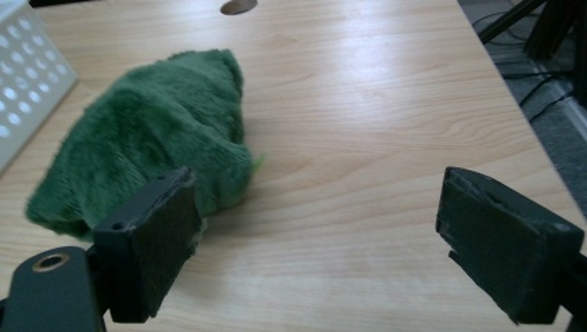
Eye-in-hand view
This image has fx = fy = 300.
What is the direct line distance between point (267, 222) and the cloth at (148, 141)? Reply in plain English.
I'd say 3.2in.
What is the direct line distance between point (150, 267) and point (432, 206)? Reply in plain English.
I'd say 6.2in.
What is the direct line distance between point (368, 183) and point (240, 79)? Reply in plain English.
I'd say 4.4in.
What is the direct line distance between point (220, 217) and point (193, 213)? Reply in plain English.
I'd say 4.1in.
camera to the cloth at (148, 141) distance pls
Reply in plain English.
Depth: 5.9in.
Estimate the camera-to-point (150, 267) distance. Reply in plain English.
The depth is 2.7in.
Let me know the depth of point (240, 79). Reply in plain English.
Looks like 8.1in.
